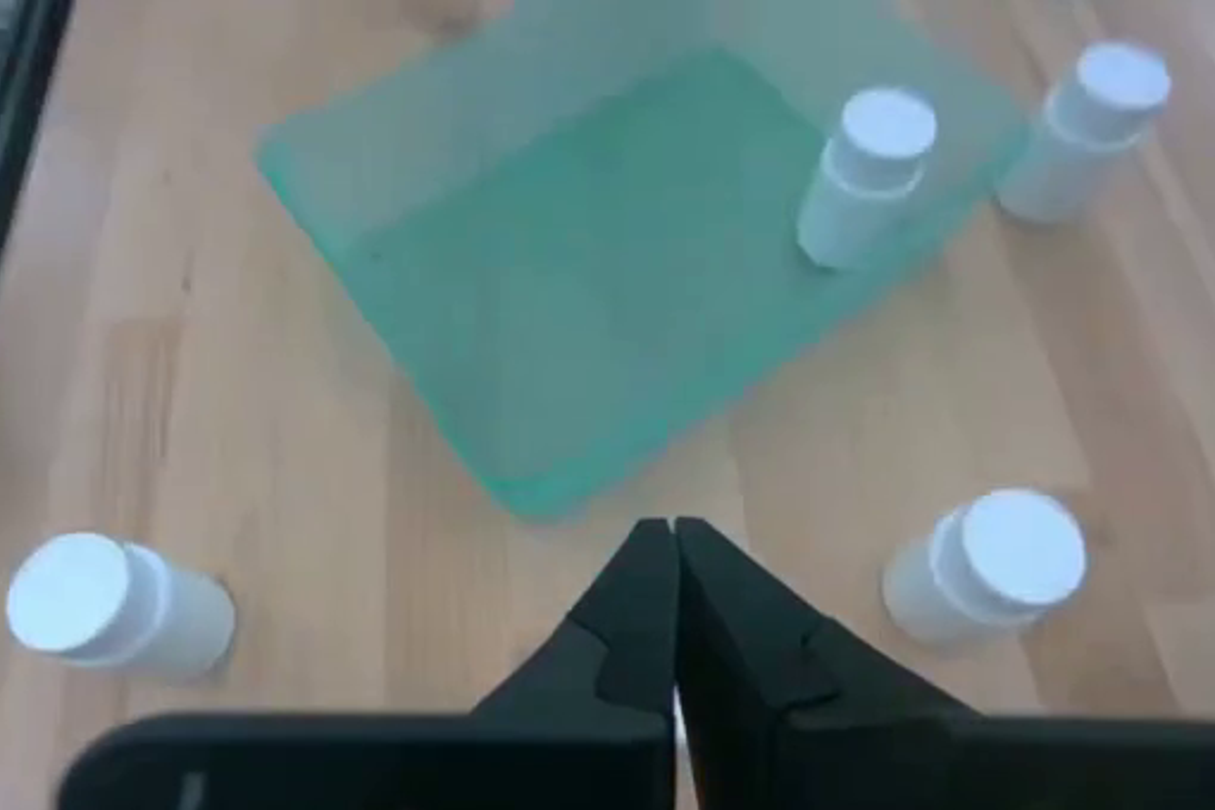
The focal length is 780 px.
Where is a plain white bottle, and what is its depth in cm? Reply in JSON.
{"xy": [1106, 98], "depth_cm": 30.2}
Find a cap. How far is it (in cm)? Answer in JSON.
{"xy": [885, 134], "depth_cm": 29.2}
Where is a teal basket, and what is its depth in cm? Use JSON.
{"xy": [539, 194], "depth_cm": 37.2}
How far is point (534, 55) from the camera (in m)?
0.352
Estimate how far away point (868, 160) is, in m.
0.293
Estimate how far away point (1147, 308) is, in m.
0.342
